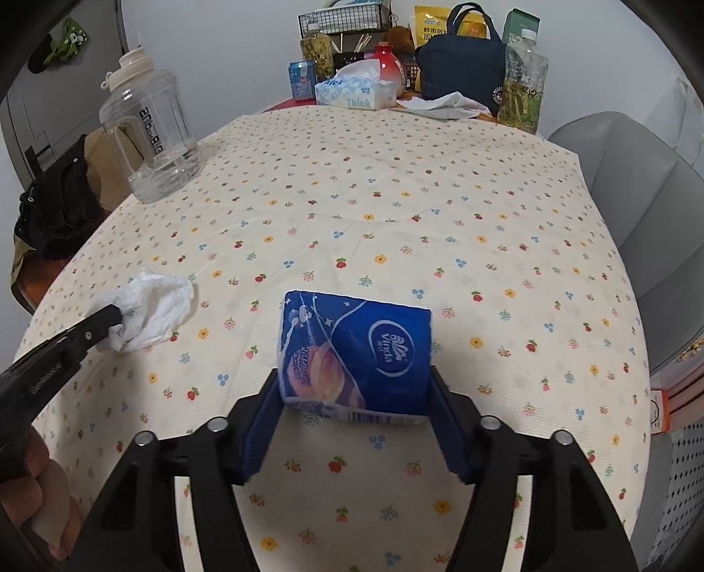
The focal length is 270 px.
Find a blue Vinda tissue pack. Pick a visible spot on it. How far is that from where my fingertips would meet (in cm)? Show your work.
Where the fingertips would meet: at (353, 376), depth ~ 12.9 cm
Blue Vinda tissue pack: at (353, 358), depth ~ 10.6 cm
Ahead = object depth - fingertip depth = 10.6 - 12.9 = -2.3 cm
Right of the fingertips ~ -0.1 cm
Down from the fingertips ~ -1.4 cm
Total distance = sqrt(ahead**2 + right**2 + down**2) = sqrt((-2.3)**2 + (-0.1)**2 + (-1.4)**2) = 2.7 cm
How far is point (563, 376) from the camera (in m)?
0.116
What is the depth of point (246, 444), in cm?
6.9
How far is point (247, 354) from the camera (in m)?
0.141
